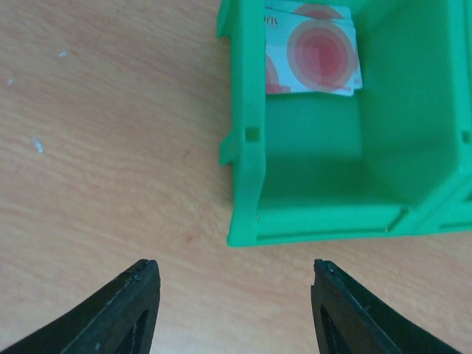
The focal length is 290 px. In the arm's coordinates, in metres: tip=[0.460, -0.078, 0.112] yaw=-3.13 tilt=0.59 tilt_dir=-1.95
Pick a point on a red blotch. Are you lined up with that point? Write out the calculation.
Red blotch: pixel (313, 55)
Going straight down, the gripper lands at: (199, 238)
Gap right in the picture ≈ 0.078 m
Gap up in the picture ≈ 0.131 m
Picture right, in the arm's axes = (cos(yaw), sin(yaw)) = (cos(-3.13), sin(-3.13)) = (-1.000, -0.012)
Picture up, in the arm's axes = (-sin(yaw), cos(yaw)) = (0.012, -1.000)
Move = gap right × picture right + gap up × picture up = 0.078 × (-1.000, -0.012) + 0.131 × (0.012, -1.000) = (-0.076, -0.132) m
New position = tip + move = (0.460, -0.078) + (-0.076, -0.132) = (0.384, -0.210) m
Length of the move = √((-0.076)² + (-0.132)²) = 0.152 m
Lined up (within 0.02 m)? 0.152 ≥ 0.02, so no
